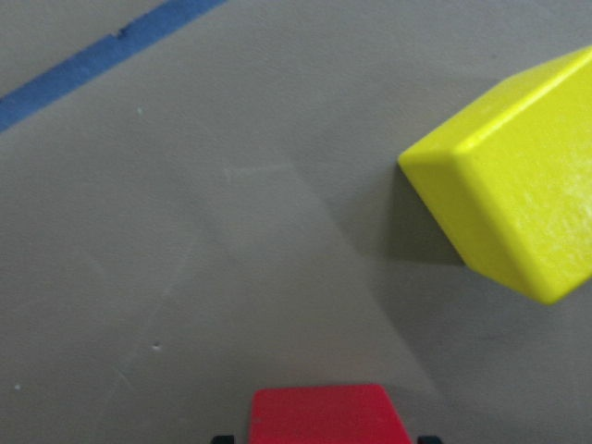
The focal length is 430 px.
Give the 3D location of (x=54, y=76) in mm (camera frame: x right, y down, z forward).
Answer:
(-81, -50, 144)

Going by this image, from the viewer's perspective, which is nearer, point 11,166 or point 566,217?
point 566,217

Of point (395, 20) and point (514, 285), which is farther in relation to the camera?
point (395, 20)

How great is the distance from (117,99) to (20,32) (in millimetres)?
38

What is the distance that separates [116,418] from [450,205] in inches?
5.49

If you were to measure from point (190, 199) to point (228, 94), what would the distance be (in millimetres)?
38

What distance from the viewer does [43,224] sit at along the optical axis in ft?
0.49

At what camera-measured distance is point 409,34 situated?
0.15 m

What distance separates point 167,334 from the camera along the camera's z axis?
15.6 cm

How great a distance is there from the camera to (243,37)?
0.14m

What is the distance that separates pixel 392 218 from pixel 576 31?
0.09 m

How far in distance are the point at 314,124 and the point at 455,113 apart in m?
0.05

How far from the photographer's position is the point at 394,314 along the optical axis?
0.523 feet

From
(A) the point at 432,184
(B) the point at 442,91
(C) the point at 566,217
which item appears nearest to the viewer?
(C) the point at 566,217

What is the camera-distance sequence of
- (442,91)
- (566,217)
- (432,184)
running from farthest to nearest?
(442,91) → (432,184) → (566,217)

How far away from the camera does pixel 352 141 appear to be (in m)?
0.15

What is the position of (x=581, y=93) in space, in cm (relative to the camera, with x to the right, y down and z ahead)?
(6.9, -3.2, 10.4)

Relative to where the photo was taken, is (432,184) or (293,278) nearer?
(432,184)

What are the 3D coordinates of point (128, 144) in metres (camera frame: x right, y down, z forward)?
(-0.058, -0.027, 0.147)

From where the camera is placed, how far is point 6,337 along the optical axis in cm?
15.3

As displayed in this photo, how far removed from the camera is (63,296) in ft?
0.50

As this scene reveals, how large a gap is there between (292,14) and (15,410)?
17.2cm

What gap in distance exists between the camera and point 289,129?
0.15 meters
